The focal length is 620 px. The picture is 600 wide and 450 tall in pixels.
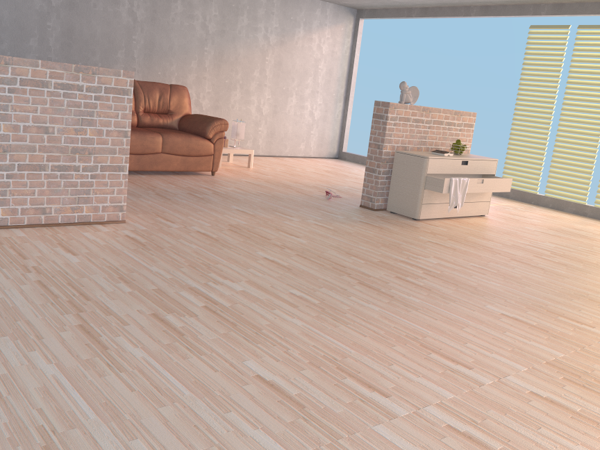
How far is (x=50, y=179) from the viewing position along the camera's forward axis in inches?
157

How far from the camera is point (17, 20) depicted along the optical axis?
695 cm

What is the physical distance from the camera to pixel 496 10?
26.5 ft

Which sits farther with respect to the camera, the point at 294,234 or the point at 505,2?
the point at 505,2

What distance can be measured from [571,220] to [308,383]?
555cm

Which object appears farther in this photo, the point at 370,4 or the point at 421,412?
the point at 370,4

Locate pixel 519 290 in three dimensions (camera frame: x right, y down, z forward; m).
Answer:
(1.38, 0.41, 3.87)

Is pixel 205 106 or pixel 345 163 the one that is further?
pixel 345 163

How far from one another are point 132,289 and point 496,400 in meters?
1.77

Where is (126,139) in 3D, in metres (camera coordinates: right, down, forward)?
(-1.19, -0.59, 4.25)

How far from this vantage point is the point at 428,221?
5801 millimetres

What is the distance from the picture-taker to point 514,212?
6.96 metres

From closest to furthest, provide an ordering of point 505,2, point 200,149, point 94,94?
point 94,94
point 200,149
point 505,2

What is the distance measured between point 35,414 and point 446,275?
2.77 m

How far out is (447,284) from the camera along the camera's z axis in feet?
12.5

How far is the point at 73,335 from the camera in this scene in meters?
2.49

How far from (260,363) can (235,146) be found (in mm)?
5976

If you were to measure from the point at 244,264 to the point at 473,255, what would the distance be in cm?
190

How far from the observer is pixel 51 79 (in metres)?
3.85

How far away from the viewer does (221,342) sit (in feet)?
8.46

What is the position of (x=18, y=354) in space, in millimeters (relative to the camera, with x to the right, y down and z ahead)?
(-1031, 474, 2274)

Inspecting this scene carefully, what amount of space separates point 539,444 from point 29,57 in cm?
694

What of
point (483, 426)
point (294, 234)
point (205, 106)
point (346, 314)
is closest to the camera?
point (483, 426)
